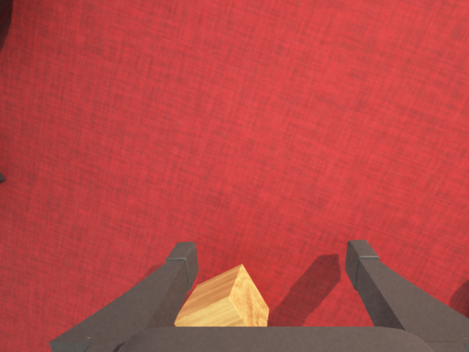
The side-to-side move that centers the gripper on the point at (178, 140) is 5 cm left.
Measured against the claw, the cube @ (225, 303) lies left.
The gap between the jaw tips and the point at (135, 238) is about 8 cm.
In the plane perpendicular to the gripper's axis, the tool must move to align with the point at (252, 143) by 1 cm left and 5 cm up.
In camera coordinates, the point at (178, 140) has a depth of 13 cm.
